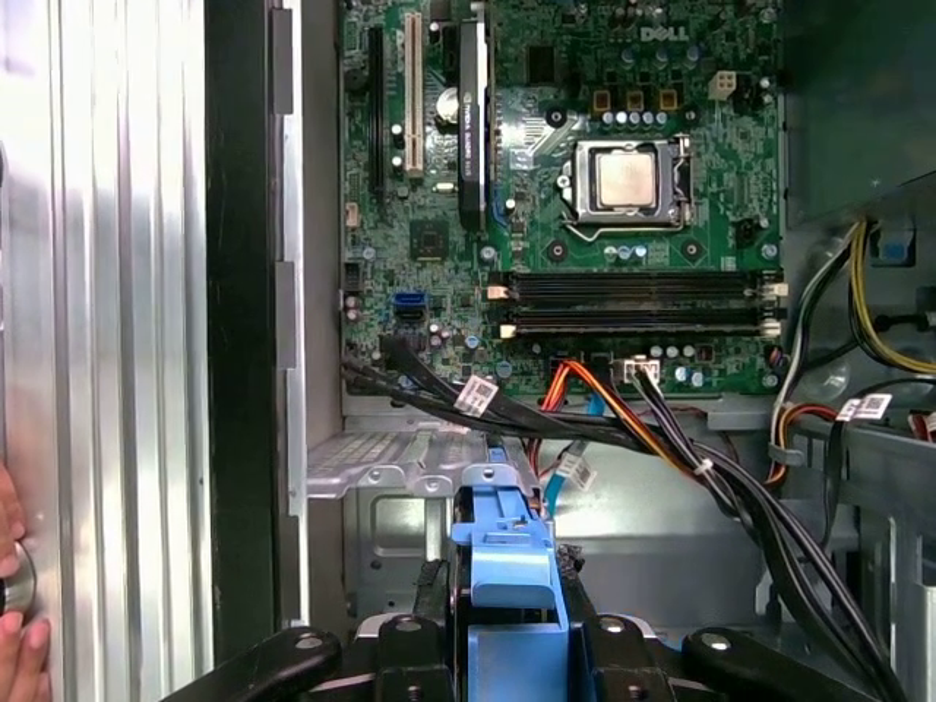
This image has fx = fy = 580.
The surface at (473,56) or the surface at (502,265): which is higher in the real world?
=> the surface at (473,56)
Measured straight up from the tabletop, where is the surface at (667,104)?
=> approximately 1.6 centimeters
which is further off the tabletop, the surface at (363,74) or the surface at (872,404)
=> the surface at (872,404)
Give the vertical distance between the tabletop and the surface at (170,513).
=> approximately 0.0 centimeters
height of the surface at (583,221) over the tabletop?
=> approximately 1.9 centimeters
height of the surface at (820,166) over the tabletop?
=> approximately 3.5 centimeters
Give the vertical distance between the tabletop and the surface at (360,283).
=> approximately 2.1 centimeters
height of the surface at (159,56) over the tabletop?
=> approximately 0.0 centimeters
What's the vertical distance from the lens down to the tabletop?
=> approximately 34.1 centimeters
